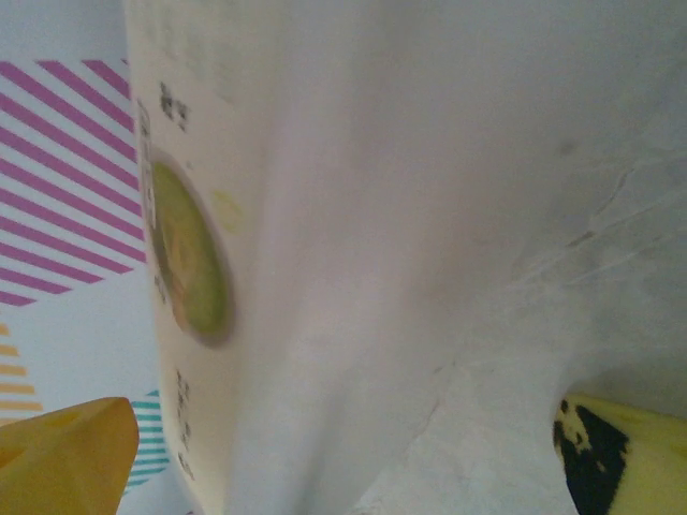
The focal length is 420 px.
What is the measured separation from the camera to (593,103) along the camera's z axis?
6.9 centimetres

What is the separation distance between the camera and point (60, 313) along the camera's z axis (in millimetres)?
174

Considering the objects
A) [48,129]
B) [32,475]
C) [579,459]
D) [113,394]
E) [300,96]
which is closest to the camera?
[32,475]

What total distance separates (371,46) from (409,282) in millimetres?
58

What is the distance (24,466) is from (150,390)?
0.19 m

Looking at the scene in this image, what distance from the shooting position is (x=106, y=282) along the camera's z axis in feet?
0.59

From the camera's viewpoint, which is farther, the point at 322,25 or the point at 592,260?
the point at 322,25

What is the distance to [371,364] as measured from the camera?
5.25 inches

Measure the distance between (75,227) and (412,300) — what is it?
13.1cm

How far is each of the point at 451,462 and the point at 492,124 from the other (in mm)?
95

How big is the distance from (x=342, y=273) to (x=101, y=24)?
0.11 m

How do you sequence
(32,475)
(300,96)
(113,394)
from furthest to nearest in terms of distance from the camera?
(113,394)
(300,96)
(32,475)

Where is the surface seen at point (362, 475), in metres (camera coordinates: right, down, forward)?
(0.009, 0.083, 0.161)

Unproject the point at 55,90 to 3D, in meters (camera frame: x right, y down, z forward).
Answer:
(-0.090, -0.054, 0.133)

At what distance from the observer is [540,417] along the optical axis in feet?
0.32

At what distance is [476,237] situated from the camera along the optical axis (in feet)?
0.30

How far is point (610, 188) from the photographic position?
7.2 centimetres

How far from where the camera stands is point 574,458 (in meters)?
0.09

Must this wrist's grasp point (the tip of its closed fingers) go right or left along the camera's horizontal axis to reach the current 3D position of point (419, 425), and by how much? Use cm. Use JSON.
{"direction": "right", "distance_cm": 2.3}

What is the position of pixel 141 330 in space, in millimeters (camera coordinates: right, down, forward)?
(-98, 36, 208)

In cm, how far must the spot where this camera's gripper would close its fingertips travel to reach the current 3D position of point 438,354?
3.3

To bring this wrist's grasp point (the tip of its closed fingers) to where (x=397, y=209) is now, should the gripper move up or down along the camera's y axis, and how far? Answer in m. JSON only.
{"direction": "up", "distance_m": 0.047}

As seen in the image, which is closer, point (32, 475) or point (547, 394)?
point (32, 475)

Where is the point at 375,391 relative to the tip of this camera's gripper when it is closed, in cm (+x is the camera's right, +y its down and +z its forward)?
(1.0, 0.8, 4.4)

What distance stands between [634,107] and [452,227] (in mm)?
41

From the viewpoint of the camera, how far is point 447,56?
0.275 ft

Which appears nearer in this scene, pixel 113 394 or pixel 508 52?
pixel 508 52
